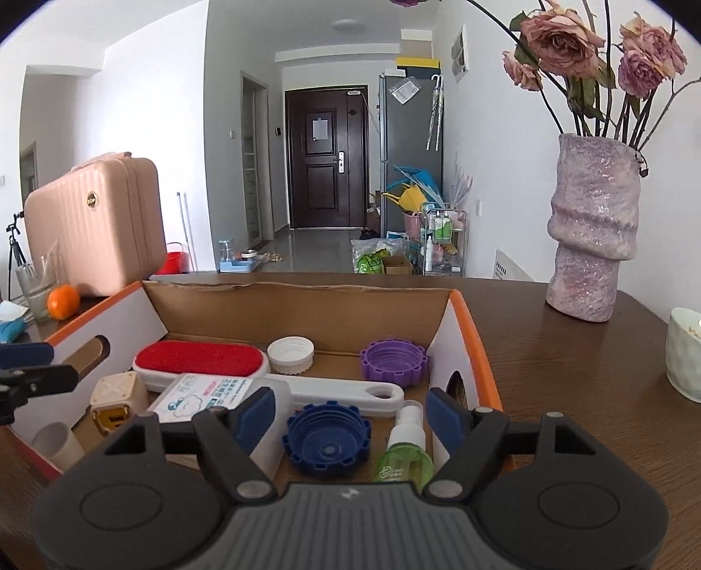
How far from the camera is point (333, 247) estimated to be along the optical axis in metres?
3.661

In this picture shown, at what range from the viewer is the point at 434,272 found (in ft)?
6.310

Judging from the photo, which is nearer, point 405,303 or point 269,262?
point 405,303

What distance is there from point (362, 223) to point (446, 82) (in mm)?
2595

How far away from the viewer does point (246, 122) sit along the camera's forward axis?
304.8 cm

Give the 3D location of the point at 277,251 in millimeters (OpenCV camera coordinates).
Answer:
(-837, -720, 3527)

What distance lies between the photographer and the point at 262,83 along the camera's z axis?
307.0 cm

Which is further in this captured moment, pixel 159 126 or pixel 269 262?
pixel 269 262

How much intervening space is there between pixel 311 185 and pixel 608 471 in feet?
15.545

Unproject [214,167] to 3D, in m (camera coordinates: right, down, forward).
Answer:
(-1.206, -1.303, 2.452)

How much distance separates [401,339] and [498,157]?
1361 millimetres

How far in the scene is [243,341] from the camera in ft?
1.009

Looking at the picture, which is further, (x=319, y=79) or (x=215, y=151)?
(x=319, y=79)

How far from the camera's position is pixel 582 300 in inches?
13.73

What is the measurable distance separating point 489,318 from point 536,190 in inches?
32.74

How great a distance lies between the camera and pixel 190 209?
8.019ft

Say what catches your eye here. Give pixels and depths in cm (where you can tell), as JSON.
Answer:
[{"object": "purple cap", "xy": [394, 362], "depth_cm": 25.4}, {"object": "orange-rimmed cardboard box", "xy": [478, 347], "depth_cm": 17.8}, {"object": "green spray bottle", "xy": [403, 456], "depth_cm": 16.0}, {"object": "white tape roll", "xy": [57, 443]}, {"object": "white bowl", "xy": [686, 360]}, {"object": "blue cap", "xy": [327, 441], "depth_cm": 18.8}]

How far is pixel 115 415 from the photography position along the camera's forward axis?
7.21 inches
